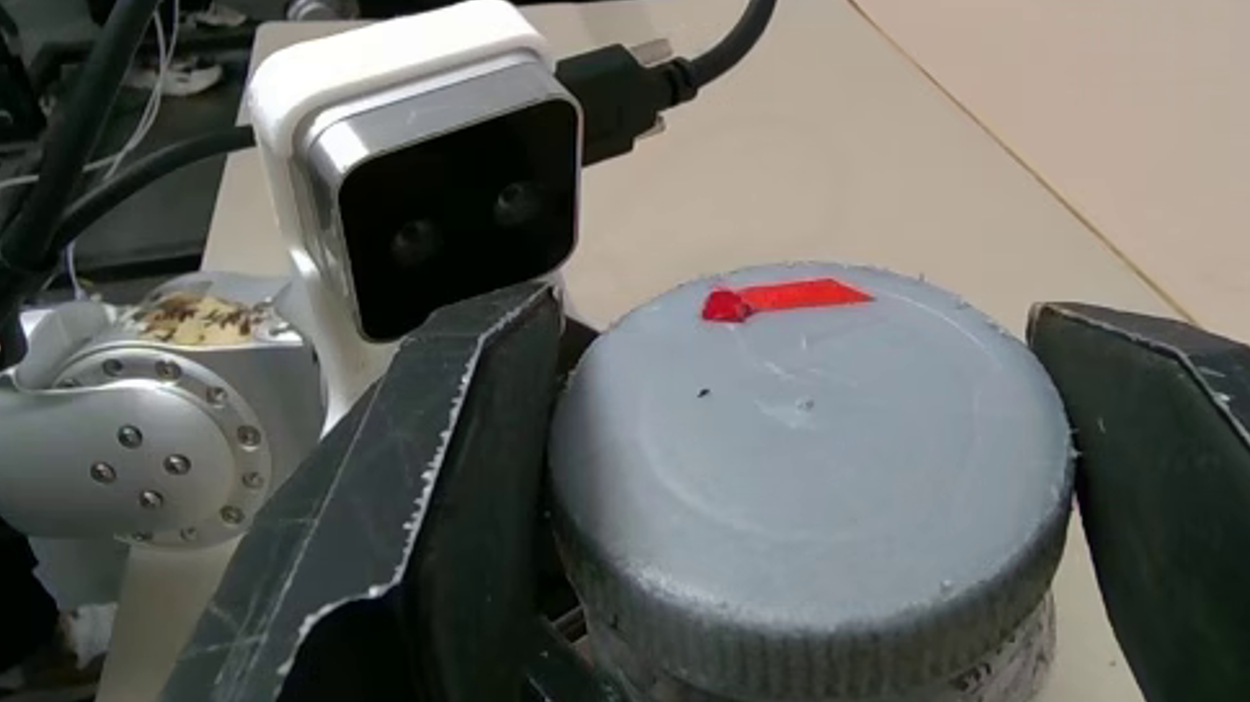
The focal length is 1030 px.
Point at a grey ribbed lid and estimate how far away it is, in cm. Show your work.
Location: (799, 465)
Opposite edges: (553, 482), (1070, 482)
Apparent span = 1070 − 553 = 517 px
True span ≈ 4.2 cm
Distance from the camera = focal length × true span ÷ apparent span = 1030 × 4.2 ÷ 517 = 8.4 cm
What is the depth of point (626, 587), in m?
0.077
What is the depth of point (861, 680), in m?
0.073
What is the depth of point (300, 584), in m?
0.060
